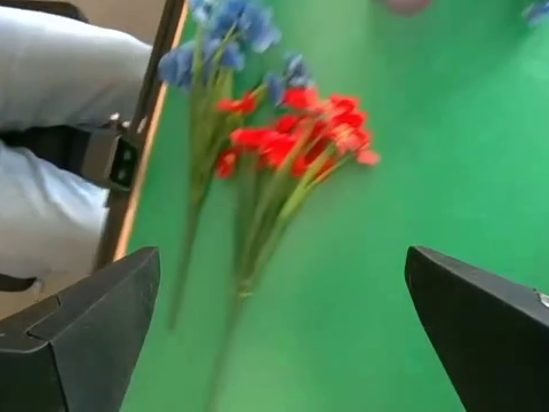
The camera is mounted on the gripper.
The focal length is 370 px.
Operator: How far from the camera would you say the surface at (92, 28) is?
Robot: The depth is 59.1 centimeters.
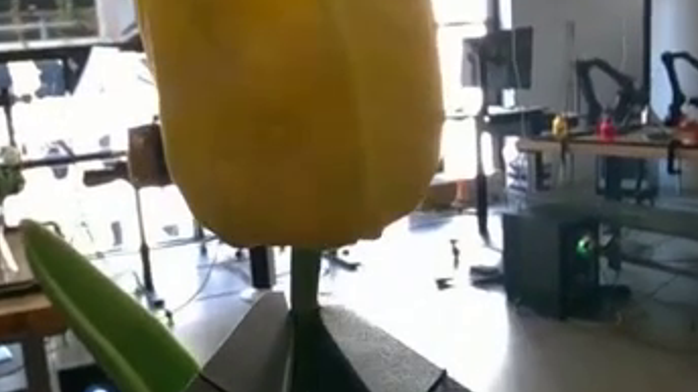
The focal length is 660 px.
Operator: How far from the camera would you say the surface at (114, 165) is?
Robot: The depth is 396.6 centimeters.
